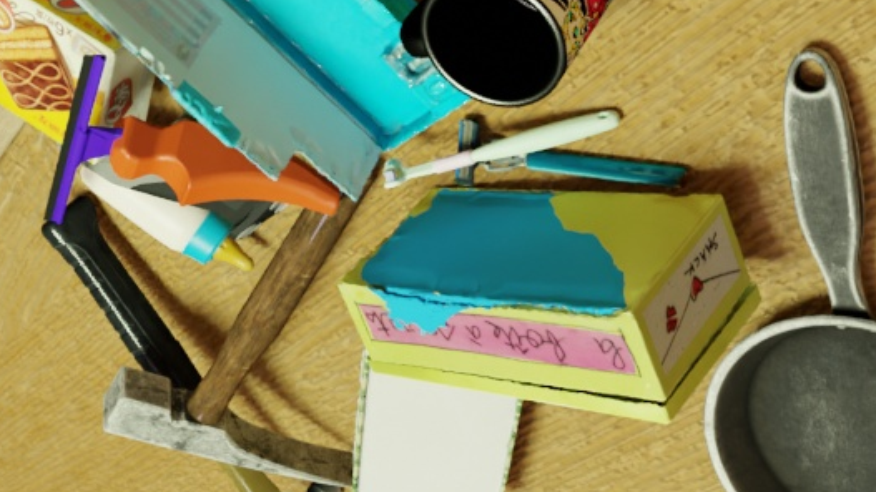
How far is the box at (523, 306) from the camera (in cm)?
92.1
